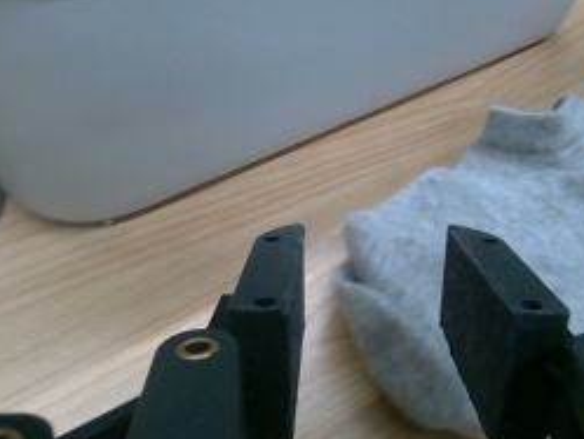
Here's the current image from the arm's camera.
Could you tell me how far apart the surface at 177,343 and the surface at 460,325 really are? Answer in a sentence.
As the crow flies, the surface at 177,343 to the surface at 460,325 is 5.0 cm.
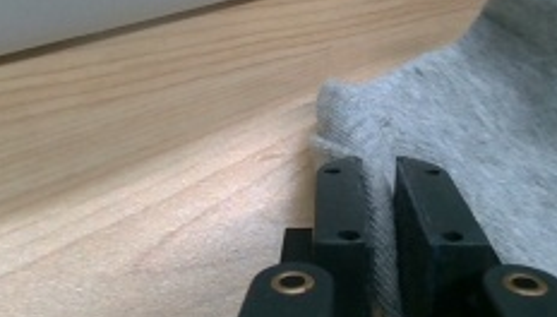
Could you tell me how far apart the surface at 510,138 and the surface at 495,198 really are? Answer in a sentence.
As the crow flies, the surface at 510,138 to the surface at 495,198 is 2.6 cm.
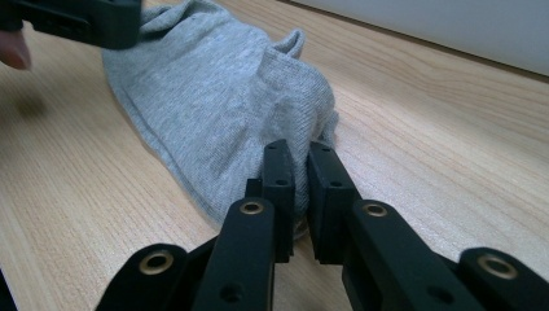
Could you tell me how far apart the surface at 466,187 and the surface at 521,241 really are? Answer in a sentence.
As the crow flies, the surface at 466,187 to the surface at 521,241 is 2.3 cm.
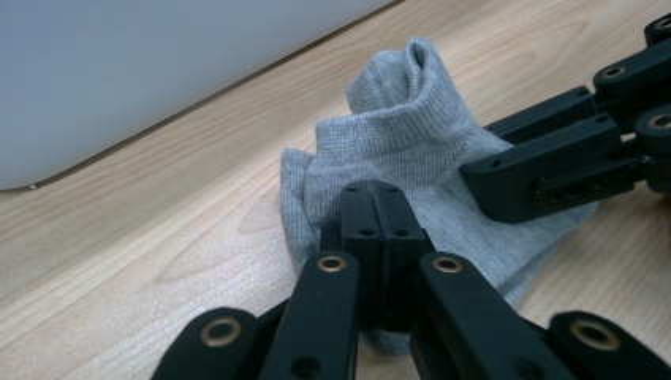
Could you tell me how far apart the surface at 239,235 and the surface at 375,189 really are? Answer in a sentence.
As the crow flies, the surface at 239,235 to the surface at 375,189 is 5.7 cm.
